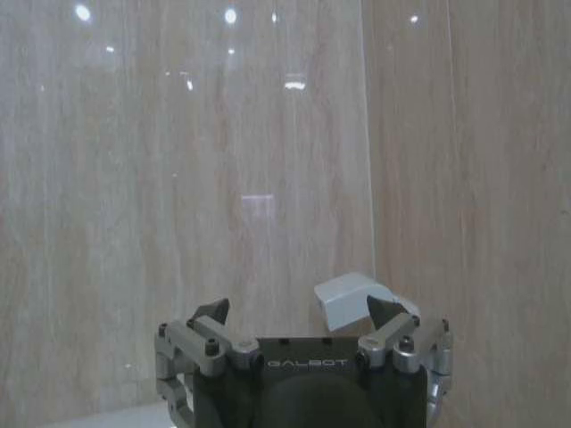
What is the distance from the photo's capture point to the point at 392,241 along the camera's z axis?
0.532 m

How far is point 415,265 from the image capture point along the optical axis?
475 millimetres

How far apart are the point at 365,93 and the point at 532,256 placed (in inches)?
14.45

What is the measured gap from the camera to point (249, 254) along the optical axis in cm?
50.5

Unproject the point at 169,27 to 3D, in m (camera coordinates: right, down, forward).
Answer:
(-0.221, -0.272, 0.532)

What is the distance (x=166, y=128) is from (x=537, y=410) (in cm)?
58.6

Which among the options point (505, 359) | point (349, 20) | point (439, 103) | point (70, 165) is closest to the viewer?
point (505, 359)

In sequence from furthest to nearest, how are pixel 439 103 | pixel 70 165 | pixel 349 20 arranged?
pixel 349 20
pixel 70 165
pixel 439 103

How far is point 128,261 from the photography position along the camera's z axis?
0.483 metres

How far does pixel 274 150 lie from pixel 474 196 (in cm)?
32.1

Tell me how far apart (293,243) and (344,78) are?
0.873ft

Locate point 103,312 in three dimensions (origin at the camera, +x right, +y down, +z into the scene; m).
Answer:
(-0.305, 0.114, 0.469)

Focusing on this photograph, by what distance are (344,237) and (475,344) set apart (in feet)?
0.766

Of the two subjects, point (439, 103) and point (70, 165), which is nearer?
point (439, 103)

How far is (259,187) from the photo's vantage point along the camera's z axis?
0.520m

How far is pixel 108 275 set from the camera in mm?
477

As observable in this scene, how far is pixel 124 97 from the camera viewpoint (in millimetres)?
511

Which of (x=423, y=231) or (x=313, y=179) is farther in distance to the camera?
(x=313, y=179)

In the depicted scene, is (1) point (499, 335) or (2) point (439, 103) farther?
(2) point (439, 103)

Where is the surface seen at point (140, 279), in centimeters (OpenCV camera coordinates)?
(-24.9, 7.4, 48.2)

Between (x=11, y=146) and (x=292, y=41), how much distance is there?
511 mm

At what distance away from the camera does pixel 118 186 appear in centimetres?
49.5

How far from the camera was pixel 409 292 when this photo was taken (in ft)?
1.622
